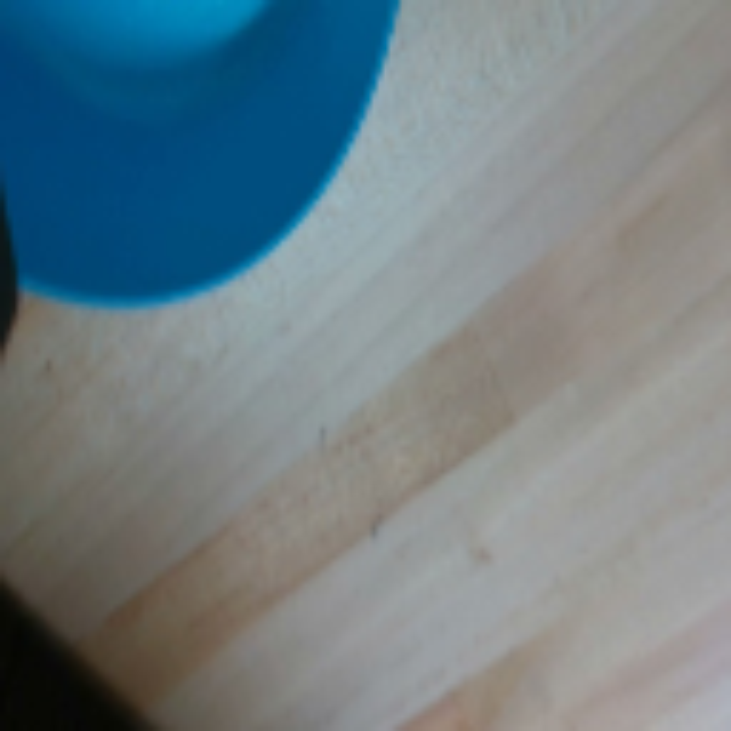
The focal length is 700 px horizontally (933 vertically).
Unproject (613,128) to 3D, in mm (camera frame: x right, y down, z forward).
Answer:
(63, -45, 180)

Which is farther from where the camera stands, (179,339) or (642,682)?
(642,682)

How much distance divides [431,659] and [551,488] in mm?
70

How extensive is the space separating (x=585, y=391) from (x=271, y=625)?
0.402 ft

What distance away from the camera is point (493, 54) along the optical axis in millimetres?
170

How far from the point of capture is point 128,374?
0.660ft

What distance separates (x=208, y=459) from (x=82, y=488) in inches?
1.56

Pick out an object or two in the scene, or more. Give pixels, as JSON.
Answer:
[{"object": "bowl", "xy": [174, 128]}]

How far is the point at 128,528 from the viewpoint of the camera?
0.226 m

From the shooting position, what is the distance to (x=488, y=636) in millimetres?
258

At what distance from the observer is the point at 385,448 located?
0.218 meters

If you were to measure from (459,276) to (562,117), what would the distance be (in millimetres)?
40

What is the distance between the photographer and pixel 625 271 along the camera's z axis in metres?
0.198

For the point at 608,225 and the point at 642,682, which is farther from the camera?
the point at 642,682

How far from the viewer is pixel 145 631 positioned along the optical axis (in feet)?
0.810

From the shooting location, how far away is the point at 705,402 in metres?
0.218

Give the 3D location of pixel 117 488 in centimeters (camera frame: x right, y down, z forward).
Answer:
(-7.7, 2.9, 21.9)
